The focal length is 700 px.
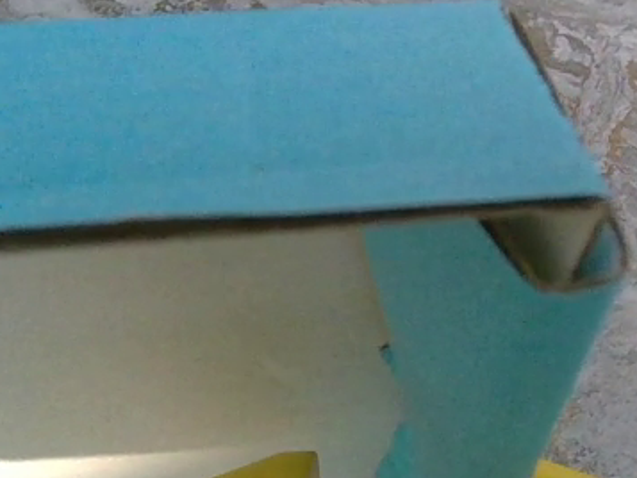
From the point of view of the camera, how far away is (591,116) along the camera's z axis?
0.258 metres

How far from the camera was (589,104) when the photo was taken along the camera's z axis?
25.9 centimetres

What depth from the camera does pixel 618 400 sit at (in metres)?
0.228

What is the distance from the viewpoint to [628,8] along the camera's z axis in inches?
10.68

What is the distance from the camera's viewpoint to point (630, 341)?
0.233 meters

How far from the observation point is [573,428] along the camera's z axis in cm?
22.5

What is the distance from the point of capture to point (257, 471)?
0.281 feet

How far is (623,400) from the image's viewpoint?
0.228 metres
